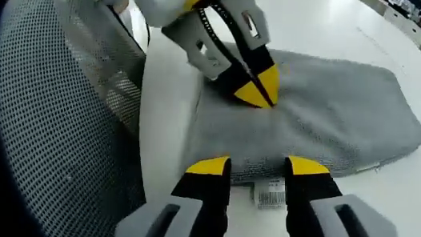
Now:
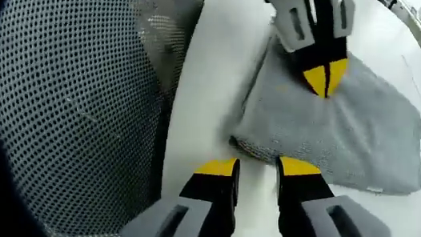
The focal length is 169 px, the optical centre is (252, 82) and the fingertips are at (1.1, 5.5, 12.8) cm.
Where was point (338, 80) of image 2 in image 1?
[276, 86]
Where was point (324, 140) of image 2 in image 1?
[282, 145]
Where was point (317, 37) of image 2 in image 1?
[234, 57]
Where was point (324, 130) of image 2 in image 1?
[280, 136]
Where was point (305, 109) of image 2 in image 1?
[248, 125]
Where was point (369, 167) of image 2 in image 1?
[350, 149]
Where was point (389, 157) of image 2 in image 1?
[373, 128]
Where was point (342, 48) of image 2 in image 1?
[267, 56]
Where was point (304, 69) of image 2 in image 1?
[234, 91]
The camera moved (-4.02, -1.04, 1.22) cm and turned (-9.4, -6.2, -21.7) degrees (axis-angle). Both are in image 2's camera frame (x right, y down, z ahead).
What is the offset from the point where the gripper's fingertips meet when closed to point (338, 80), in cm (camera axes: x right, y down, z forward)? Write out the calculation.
Same point in image 1: (276, 86)
Lens distortion: too large to triangulate
Estimated depth ≈ 15.6 cm
Right of the camera ≈ 8.6 cm
Down from the camera ≈ -0.2 cm
Offset = (right, down, depth) − fingertips = (8.6, -0.2, 15.6) − (1.1, 5.5, 12.8) = (7.5, -5.7, 2.8) cm
Between the fingers? no
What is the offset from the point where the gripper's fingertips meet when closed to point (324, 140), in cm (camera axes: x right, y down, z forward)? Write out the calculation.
Same point in image 1: (282, 145)
Lens distortion: too large to triangulate
Estimated depth ≈ 14.1 cm
Right of the camera ≈ 6.7 cm
Down from the camera ≈ 5.4 cm
Offset = (right, down, depth) − fingertips = (6.7, 5.4, 14.1) − (1.1, 5.5, 12.8) = (5.6, -0.1, 1.3) cm
Between the fingers? no
